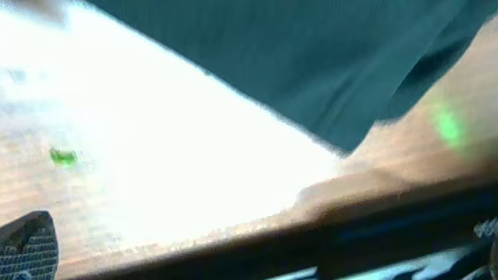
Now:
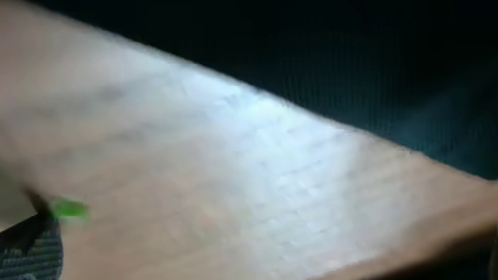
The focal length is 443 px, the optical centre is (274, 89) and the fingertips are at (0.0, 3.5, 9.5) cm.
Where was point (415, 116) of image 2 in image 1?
[300, 96]
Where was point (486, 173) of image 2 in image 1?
[343, 144]
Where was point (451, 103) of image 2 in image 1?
[323, 92]
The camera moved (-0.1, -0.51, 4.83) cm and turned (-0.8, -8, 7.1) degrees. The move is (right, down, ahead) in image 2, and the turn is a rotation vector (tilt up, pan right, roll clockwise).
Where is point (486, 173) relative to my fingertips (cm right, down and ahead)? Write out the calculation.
Match in image 1: (343, 144)
Lens distortion: small
Without the rotation = (343, 144) rotated by (0.8, 8, -7.1) degrees = (414, 126)
Shift in x = 414 - 486 = -72 px
Pixels from centre = 414 - 274 = 140 px
Depth = (focal length * move right - pixels from centre * move ahead) / shift = (443 * (-0.1) - 140 * 4.83) / (-72) = (-44.3 - 676.2) / (-72) = -720.5 / (-72) = 10.0 cm
Right of the camera = (x - centre x) * depth / focal length = (486 - 274) * 10.0 / 443 = 4.8 cm
Down from the camera = (y - centre y) * depth / focal length = (173 - 89) * 10.0 / 443 = 1.9 cm
Offset = (right, down, depth) - fingertips = (4.8, 1.9, 10.0) - (0.0, 3.5, 9.5) = (4.8, -1.6, 0.5) cm
Would the fingertips close on that exact spot? maybe
